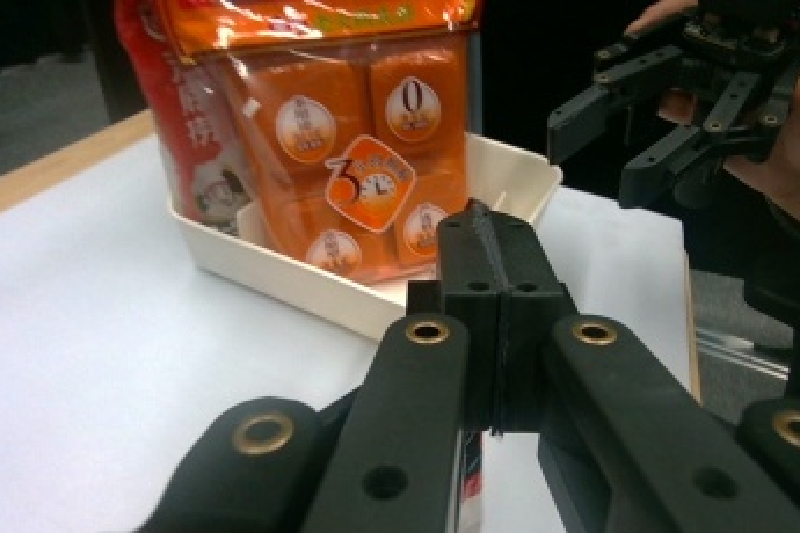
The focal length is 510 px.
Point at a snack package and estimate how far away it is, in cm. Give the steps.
Location: (207, 165)
Opposite edges: (157, 123), (223, 101)
Apparent size = sqrt((223 - 157)^2 + (123 - 101)^2) = 70 px
Real size ≈ 3.9 cm
Distance = focal length * real size / apparent size = 510 * 3.9 / 70 = 28.4 cm
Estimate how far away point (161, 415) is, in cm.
26.7
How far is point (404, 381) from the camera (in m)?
0.067
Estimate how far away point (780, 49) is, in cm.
22.8
